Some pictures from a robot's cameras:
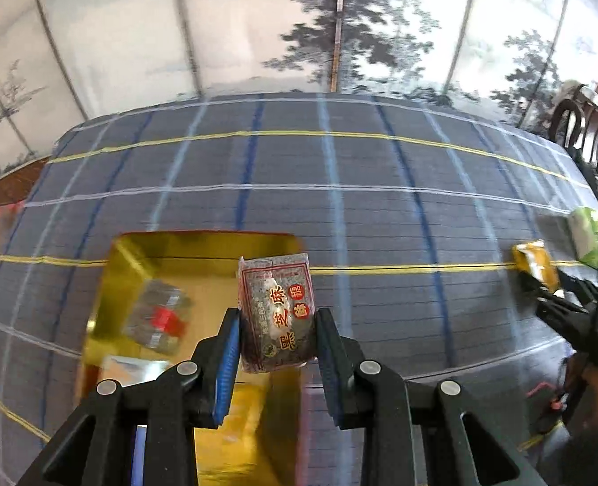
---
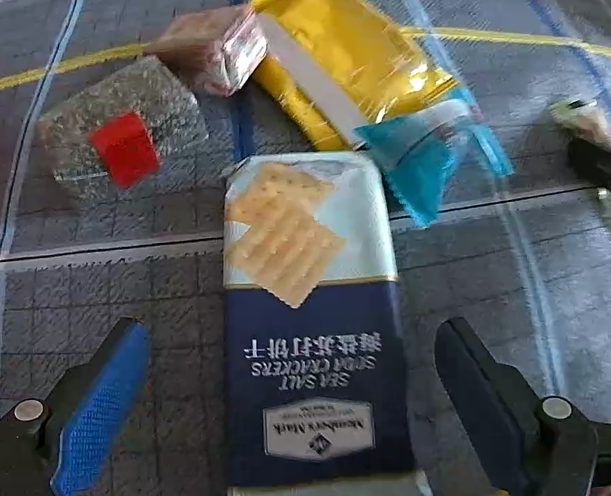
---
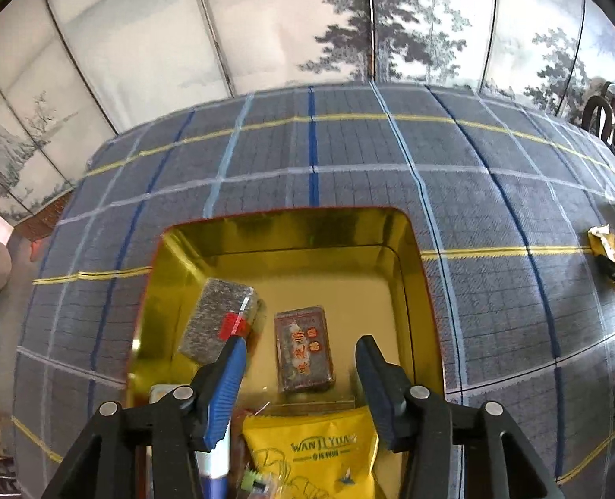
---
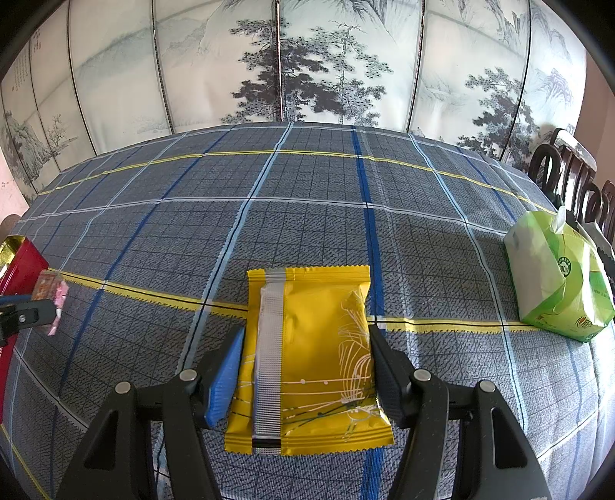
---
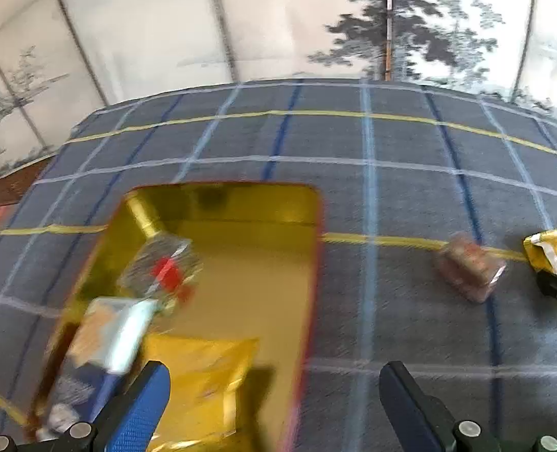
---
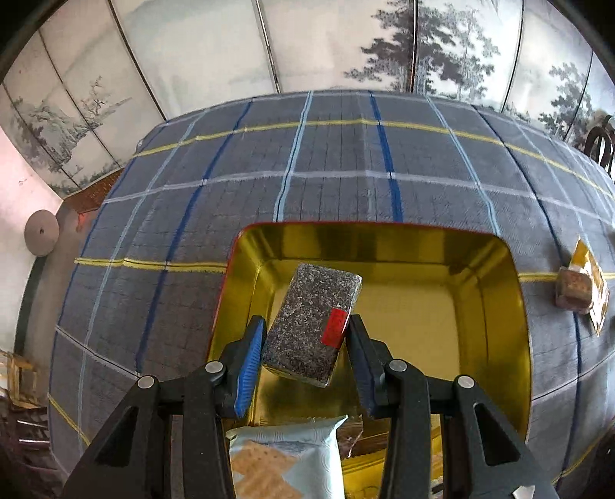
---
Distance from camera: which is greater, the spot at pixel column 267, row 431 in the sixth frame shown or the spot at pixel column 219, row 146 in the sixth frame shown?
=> the spot at pixel column 219, row 146 in the sixth frame shown
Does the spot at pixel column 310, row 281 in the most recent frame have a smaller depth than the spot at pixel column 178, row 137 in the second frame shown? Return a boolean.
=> true
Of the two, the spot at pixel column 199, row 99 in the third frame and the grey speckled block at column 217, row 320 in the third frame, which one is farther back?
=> the spot at pixel column 199, row 99 in the third frame
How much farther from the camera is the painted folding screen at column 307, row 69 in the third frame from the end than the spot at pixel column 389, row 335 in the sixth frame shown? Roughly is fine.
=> 17 inches
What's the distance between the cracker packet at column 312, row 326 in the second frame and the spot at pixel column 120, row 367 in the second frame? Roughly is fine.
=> 2 inches
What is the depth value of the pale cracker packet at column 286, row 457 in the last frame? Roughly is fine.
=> 3 inches
